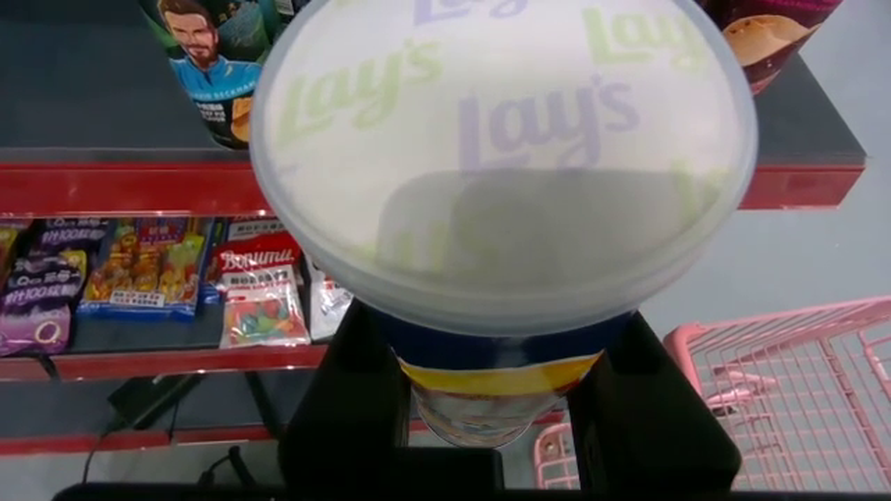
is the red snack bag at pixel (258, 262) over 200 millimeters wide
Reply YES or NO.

NO

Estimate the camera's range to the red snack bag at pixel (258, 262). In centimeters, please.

Maybe 69.3 centimeters.

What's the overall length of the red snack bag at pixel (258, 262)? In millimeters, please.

Around 164 millimeters, longest side.

